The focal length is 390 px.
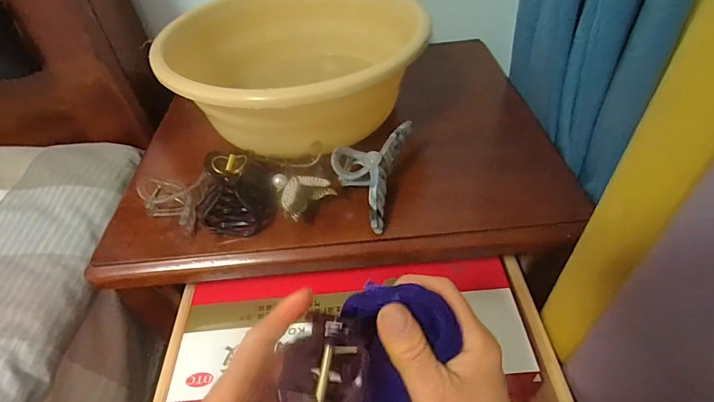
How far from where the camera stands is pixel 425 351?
0.204m

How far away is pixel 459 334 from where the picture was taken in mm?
217

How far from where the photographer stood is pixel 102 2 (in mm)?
487

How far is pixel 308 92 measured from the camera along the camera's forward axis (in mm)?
351

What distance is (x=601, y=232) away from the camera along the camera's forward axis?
0.277 m

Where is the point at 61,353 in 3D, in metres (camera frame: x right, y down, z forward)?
(-0.284, 0.146, 0.373)

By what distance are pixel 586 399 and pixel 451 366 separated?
211 mm

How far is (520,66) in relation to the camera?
517 mm

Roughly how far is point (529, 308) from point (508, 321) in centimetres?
3.7

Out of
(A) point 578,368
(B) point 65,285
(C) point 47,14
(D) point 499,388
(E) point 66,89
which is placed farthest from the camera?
(E) point 66,89

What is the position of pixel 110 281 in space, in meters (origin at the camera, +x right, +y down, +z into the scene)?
(-0.230, 0.075, 0.363)

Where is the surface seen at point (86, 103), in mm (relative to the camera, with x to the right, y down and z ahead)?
(-391, -141, 563)

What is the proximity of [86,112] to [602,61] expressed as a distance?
65.9 cm

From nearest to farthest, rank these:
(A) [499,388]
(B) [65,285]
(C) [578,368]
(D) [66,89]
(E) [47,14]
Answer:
(A) [499,388], (C) [578,368], (B) [65,285], (E) [47,14], (D) [66,89]

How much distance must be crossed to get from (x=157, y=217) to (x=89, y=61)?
0.282m

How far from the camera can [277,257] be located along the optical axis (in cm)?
36.8

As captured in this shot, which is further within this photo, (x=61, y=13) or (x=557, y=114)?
(x=61, y=13)

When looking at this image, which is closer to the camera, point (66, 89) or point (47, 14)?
point (47, 14)

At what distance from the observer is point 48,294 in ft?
1.274

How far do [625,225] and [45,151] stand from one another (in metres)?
0.681

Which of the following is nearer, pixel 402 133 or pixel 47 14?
pixel 402 133

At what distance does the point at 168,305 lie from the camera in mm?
456

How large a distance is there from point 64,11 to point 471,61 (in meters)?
0.552
